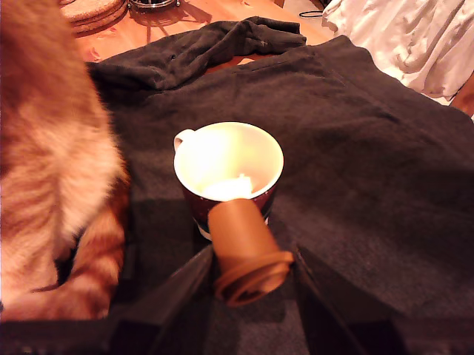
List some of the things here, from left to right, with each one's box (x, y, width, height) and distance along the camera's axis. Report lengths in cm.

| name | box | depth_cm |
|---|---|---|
| cork trivet | [70, 1, 54, 26] | 51.6 |
| black shirt | [90, 18, 384, 337] | 33.3 |
| white mug | [173, 122, 111, 118] | 28.8 |
| white cloth | [323, 0, 151, 100] | 52.8 |

